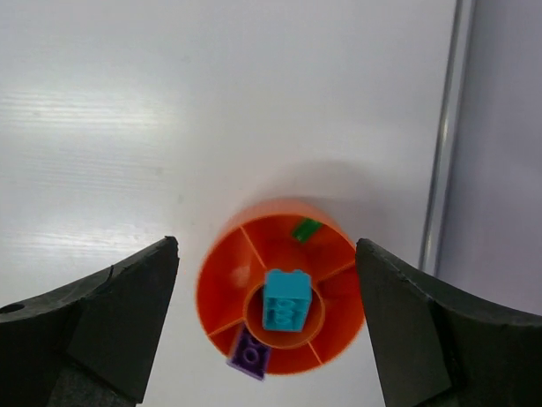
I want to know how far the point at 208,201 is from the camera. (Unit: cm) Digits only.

36.7

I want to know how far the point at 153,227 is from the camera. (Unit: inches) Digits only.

14.7

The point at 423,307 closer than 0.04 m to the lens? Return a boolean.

False

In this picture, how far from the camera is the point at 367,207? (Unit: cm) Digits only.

36.8

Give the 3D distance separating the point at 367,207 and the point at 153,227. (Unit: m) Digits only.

0.229

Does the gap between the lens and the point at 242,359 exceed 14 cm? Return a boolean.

True

